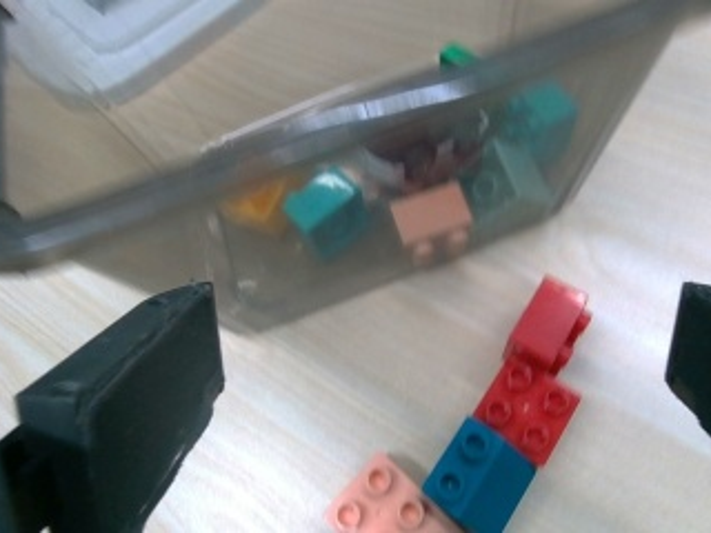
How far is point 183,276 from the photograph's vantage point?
0.17 meters

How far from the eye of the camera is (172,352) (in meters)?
0.07

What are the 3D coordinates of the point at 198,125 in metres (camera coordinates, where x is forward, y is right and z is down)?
(0.305, -0.095, -0.086)

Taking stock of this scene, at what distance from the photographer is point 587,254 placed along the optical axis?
0.22 meters

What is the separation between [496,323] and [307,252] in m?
0.10

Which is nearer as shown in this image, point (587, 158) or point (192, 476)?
point (587, 158)

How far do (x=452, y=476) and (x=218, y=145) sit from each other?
0.741 ft

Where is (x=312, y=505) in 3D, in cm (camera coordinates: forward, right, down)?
(19.9, -1.7, 9.8)

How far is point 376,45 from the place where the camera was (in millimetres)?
309

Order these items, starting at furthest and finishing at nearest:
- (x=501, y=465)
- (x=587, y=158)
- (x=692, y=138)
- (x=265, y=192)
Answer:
(x=692, y=138)
(x=587, y=158)
(x=501, y=465)
(x=265, y=192)

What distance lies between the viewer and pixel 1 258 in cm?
11.6

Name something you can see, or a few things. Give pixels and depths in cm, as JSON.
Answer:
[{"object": "blue brick", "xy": [478, 471], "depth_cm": 16.6}, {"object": "pink brick", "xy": [381, 500], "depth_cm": 17.6}, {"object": "red brick", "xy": [547, 318], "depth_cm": 18.2}]

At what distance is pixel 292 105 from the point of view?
0.980ft

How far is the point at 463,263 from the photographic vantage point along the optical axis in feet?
0.77

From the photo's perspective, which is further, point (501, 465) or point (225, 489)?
point (225, 489)

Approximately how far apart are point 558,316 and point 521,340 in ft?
0.06

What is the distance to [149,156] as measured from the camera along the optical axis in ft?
0.97

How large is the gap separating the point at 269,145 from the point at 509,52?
0.204 ft
